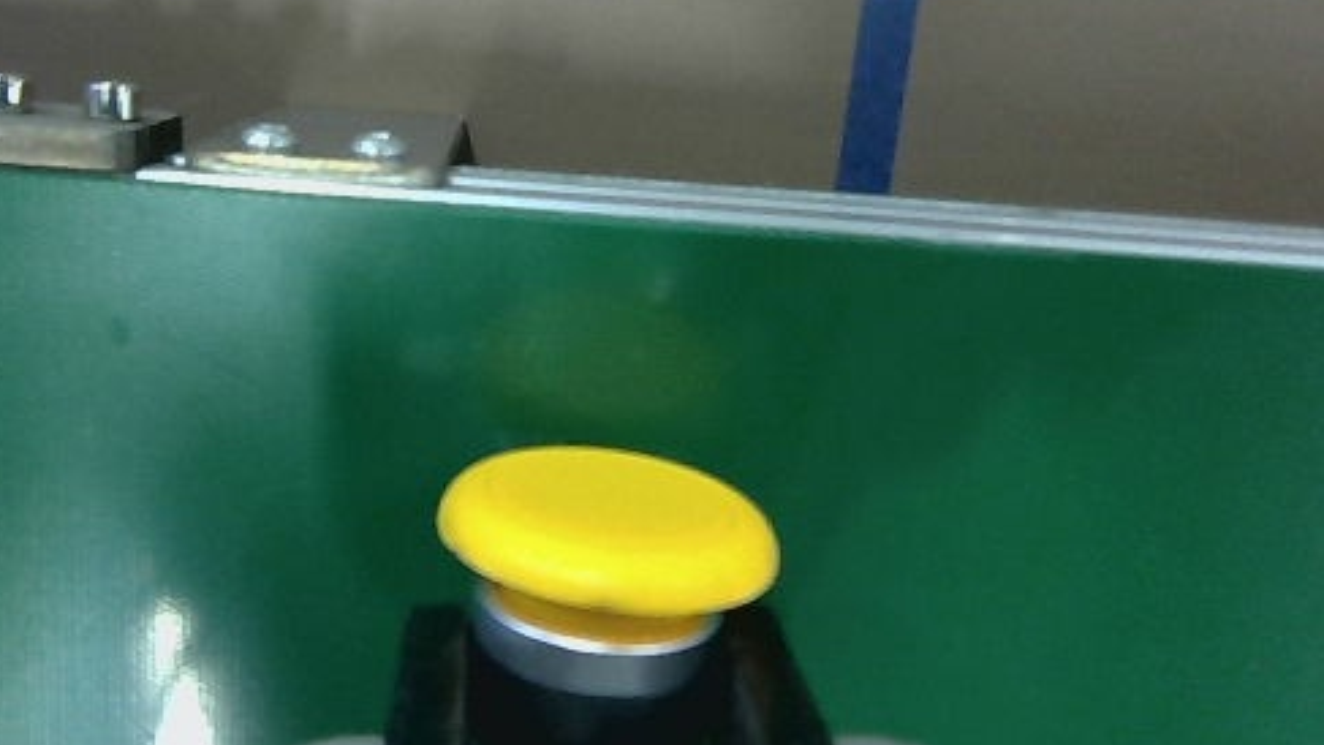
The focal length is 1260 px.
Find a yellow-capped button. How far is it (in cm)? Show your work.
Position in the image: (607, 534)
Edge pixels: (444, 538), (773, 538)
Apparent span = 773 - 444 = 329 px
Actual span ≈ 3.8 cm
Distance = focal length · actual span / apparent span = 1260 · 3.8 / 329 = 14.6 cm
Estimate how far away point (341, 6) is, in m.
0.229
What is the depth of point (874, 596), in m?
0.177
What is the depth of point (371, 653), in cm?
17.9
